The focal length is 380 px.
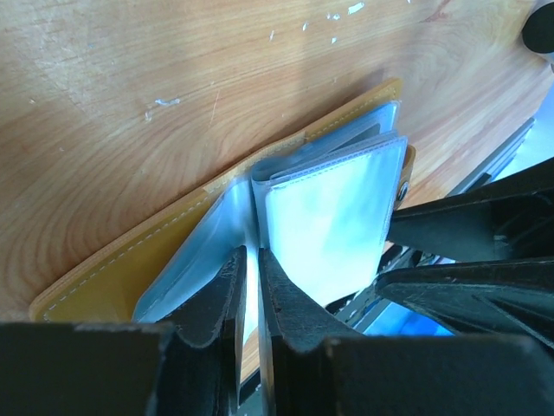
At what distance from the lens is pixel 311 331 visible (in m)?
0.073

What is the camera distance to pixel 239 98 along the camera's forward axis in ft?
0.363

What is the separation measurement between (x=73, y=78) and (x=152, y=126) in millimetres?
23

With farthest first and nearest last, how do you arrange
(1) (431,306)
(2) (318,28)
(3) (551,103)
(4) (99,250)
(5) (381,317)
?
(3) (551,103)
(5) (381,317)
(1) (431,306)
(2) (318,28)
(4) (99,250)

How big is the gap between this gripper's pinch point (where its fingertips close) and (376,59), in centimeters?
9.7

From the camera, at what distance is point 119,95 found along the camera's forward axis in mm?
82

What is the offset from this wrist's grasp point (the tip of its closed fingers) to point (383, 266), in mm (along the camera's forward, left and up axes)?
(222, -113, -38)

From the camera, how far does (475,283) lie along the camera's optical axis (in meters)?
0.137

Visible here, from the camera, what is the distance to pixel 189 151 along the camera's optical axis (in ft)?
0.348

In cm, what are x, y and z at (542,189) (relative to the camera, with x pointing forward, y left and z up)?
(15.2, -10.4, 0.7)

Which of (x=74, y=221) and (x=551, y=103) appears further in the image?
(x=551, y=103)

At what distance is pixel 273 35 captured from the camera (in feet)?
0.356

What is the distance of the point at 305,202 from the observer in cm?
13.4

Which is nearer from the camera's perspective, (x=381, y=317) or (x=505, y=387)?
(x=505, y=387)

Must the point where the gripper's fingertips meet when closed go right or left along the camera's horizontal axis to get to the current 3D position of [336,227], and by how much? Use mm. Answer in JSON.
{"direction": "right", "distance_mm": 33}

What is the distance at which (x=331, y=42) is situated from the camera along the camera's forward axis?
5.14 inches

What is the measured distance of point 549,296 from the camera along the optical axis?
0.425 feet

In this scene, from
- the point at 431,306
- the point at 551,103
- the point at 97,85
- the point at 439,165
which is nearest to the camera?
the point at 97,85

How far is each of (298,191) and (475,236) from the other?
0.320 ft

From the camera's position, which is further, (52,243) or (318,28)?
(318,28)

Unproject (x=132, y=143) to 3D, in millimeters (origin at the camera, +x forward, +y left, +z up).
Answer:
(91, 36, 16)

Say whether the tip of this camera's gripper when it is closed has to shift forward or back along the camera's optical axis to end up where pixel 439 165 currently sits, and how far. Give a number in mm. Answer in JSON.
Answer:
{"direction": "forward", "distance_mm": 178}

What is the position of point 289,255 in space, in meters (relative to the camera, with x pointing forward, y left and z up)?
(0.147, -0.005, -0.019)

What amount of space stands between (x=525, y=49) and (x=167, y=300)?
0.383 m

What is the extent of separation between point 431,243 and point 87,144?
15.6cm

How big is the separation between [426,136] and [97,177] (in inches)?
9.02
